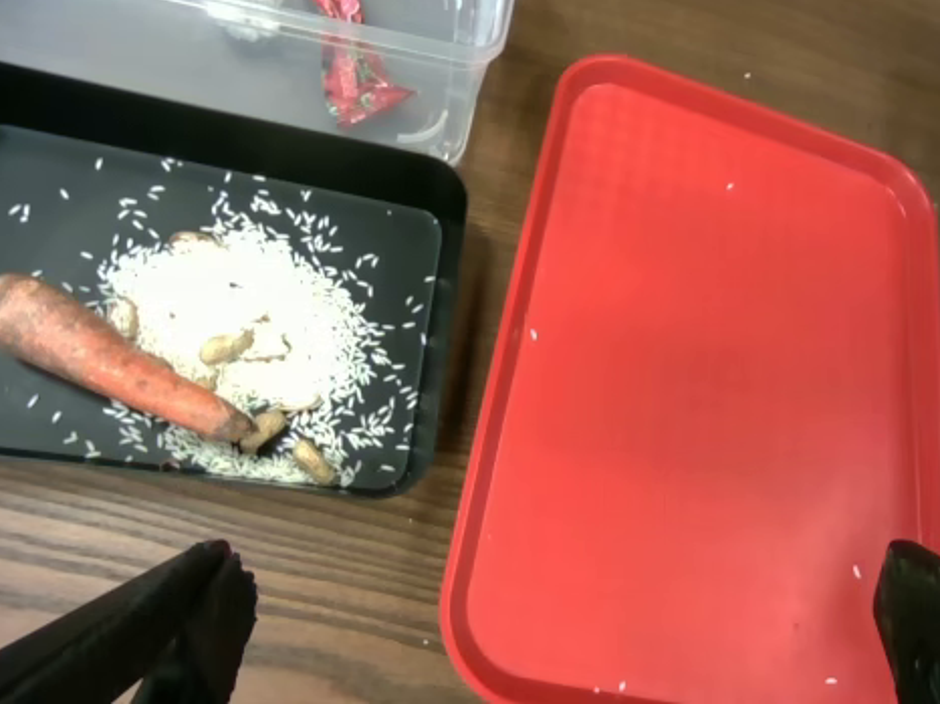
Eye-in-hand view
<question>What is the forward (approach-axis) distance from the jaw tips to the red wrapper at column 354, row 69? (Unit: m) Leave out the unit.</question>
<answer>0.285</answer>
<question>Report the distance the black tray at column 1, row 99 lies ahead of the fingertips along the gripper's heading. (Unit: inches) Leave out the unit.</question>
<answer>10.8</answer>
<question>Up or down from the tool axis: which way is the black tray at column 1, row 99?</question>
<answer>up</answer>
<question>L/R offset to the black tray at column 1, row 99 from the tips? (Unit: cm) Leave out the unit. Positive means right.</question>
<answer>-28.2</answer>
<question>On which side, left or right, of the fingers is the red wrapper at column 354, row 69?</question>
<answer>left</answer>
